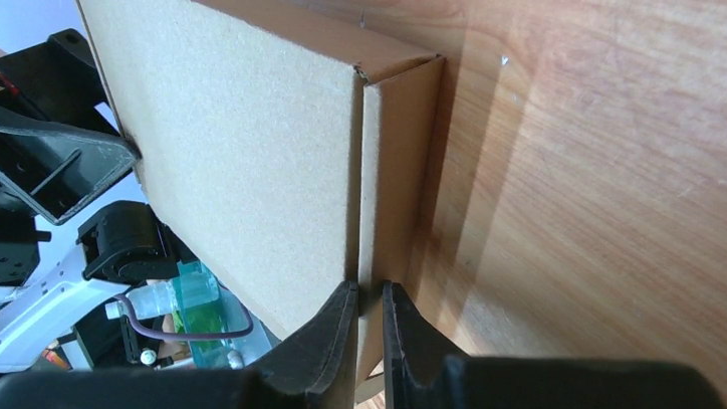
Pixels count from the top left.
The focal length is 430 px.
Question: hmm, the cardboard at pixel (275, 103)... left of my hand or right? Format: JSON
Answer: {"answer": "left"}

Question: the depth at the cardboard at pixel (275, 103) (cm)? Format: JSON
Answer: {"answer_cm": 13}

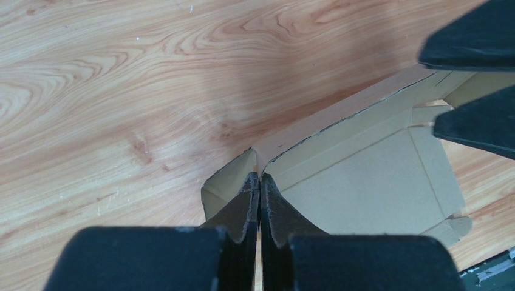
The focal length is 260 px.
Question: hmm, the cardboard at pixel (356, 165)... left of my hand or right? Format: JSON
Answer: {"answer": "right"}

Question: the depth at the cardboard at pixel (356, 165) (cm)? Format: JSON
Answer: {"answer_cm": 30}

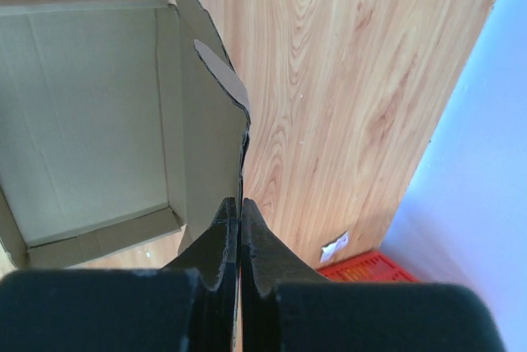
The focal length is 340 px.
Question: hmm, the box at pixel (87, 90)... left of my hand or right? Format: JSON
Answer: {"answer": "left"}

Question: the depth at the box at pixel (87, 90) (cm)? Format: JSON
Answer: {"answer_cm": 25}

